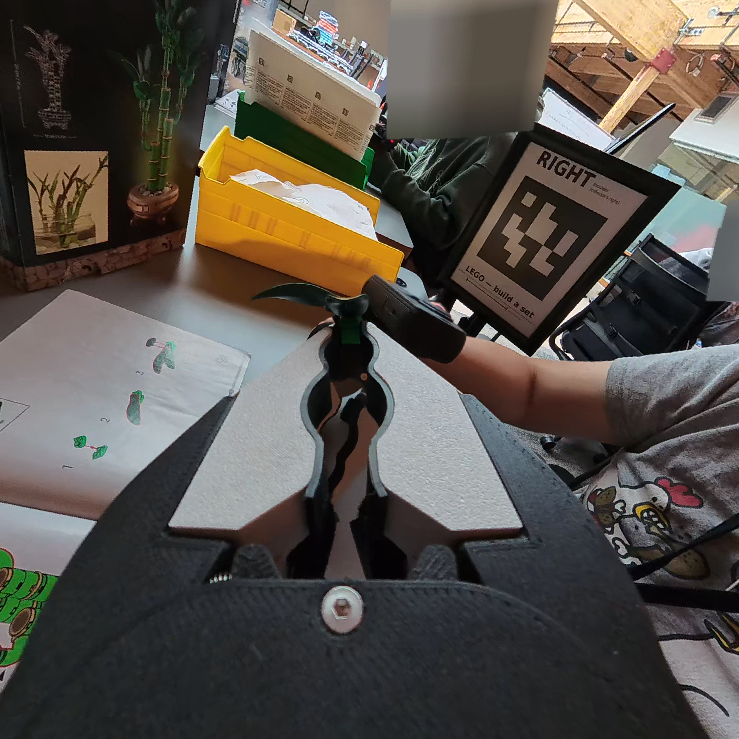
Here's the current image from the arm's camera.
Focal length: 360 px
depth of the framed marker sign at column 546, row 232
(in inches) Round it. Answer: 24
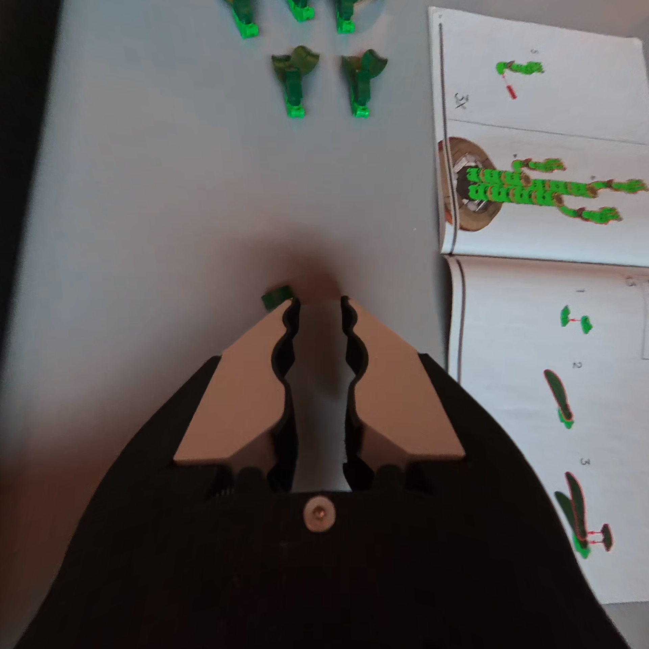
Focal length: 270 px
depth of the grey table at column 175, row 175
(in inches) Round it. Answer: 6
